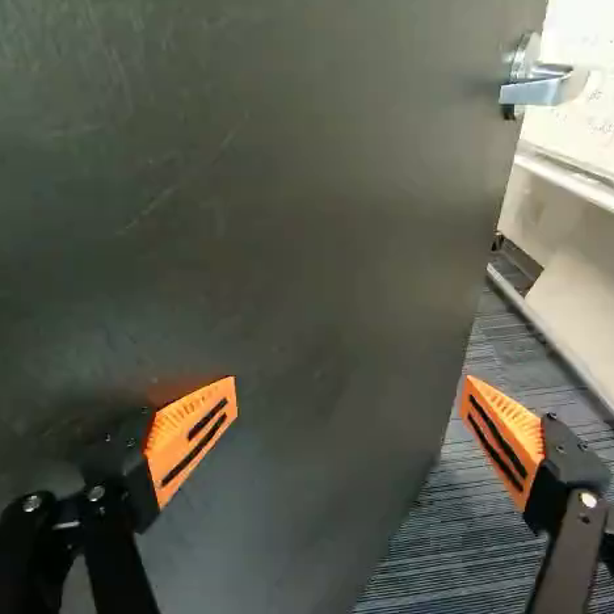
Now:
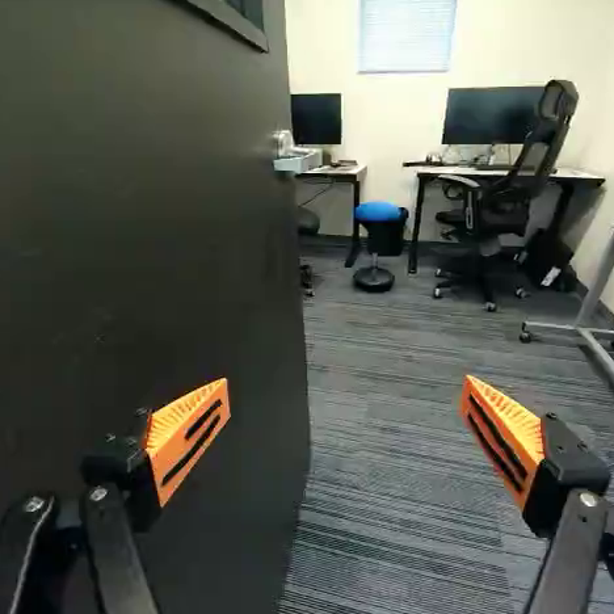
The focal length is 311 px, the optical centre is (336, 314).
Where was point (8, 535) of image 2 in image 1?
on the gripper
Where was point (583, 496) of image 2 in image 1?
on the gripper
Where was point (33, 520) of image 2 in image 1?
on the gripper
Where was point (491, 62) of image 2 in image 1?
out of view
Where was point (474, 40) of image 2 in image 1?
out of view
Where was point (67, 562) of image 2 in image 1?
on the gripper
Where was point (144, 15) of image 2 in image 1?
out of view
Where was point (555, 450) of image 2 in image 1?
on the gripper
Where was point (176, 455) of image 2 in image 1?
on the gripper
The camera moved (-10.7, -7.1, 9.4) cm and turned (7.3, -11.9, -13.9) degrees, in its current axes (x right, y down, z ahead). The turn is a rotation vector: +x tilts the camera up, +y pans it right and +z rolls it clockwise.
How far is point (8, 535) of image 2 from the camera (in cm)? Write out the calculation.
Match in image 1: it moves with the camera, so can't triangulate
Depth ≈ 8.9 cm
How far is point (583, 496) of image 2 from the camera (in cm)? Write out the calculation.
Match in image 1: it moves with the camera, so can't triangulate
Depth ≈ 10.3 cm
